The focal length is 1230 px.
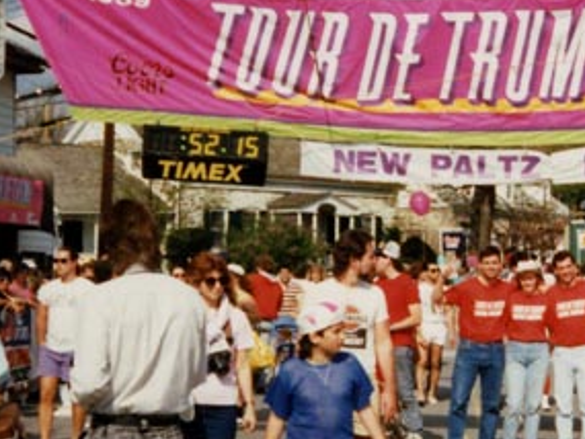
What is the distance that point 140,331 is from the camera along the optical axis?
5.13 m

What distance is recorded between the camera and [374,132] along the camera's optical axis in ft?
40.0

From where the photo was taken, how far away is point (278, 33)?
12.3 meters

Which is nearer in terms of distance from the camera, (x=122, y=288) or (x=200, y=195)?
(x=122, y=288)

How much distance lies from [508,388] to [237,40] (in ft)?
14.6

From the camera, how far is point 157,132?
12345mm

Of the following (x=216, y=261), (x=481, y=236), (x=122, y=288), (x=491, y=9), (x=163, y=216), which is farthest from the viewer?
(x=163, y=216)

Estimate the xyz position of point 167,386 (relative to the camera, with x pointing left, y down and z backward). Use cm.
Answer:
(51, 69, -515)

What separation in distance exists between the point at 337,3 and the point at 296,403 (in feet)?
21.2

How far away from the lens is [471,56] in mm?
12149

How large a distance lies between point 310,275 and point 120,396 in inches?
783

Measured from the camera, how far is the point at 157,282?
5.20 m

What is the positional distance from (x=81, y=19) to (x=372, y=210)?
57707 millimetres

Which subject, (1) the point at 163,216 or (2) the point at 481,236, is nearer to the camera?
(2) the point at 481,236

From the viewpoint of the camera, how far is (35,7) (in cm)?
1224

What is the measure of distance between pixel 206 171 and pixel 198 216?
169 feet

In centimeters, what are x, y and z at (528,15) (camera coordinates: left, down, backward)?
(-233, -202, -1204)

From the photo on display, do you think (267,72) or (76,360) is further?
(267,72)

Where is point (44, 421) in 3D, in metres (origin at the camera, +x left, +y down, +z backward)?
(1.78, 1.46, -9.07)

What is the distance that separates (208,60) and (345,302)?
5.50 meters

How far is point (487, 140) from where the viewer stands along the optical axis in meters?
12.1

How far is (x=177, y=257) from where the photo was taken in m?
46.2

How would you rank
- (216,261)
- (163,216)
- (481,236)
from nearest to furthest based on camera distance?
(216,261) → (481,236) → (163,216)
